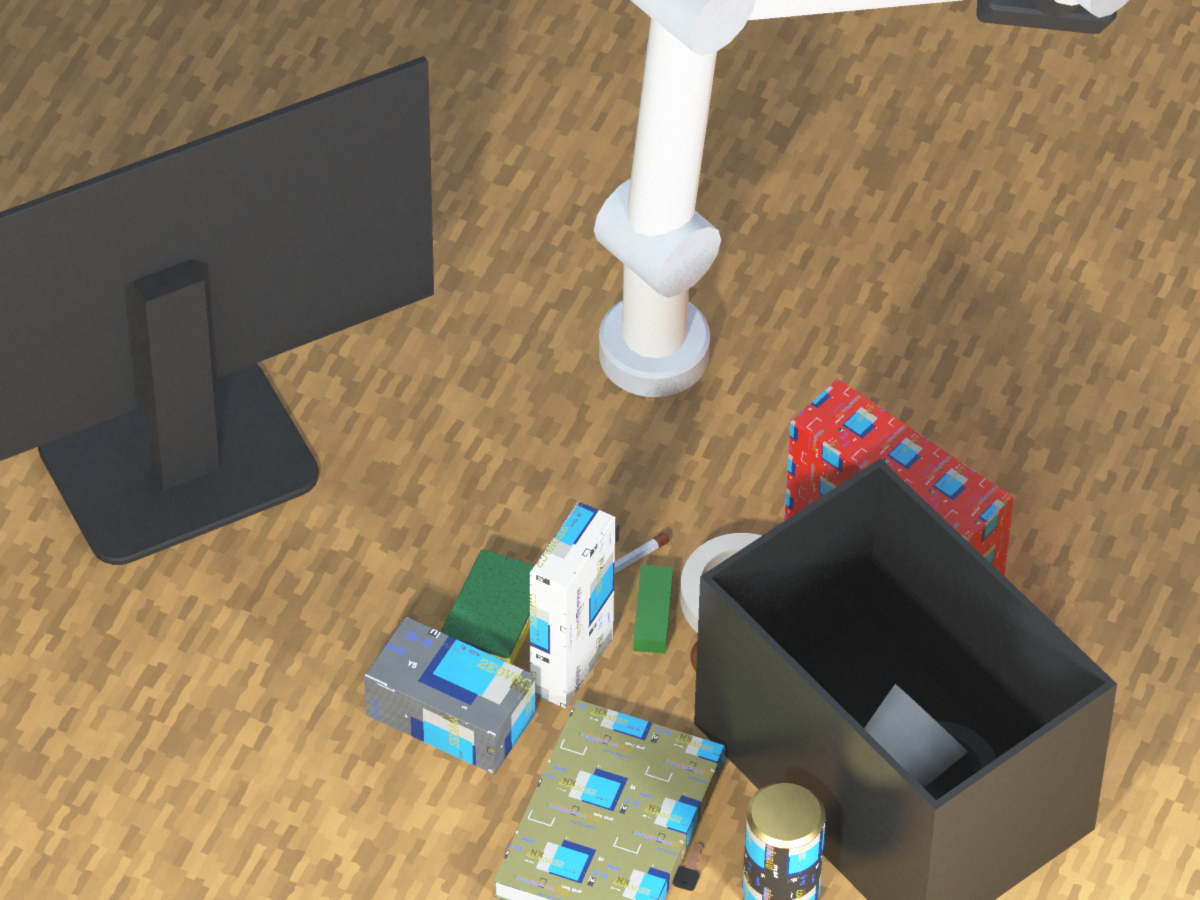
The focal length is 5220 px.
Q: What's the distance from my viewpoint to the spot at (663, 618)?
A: About 4.61 m
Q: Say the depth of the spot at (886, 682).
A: About 4.59 m
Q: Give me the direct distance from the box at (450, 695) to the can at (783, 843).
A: About 0.34 m
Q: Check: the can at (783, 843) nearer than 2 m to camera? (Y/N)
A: N
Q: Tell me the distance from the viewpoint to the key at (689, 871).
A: About 4.46 m
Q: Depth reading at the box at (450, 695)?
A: About 4.50 m
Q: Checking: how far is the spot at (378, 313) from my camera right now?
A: About 4.70 m
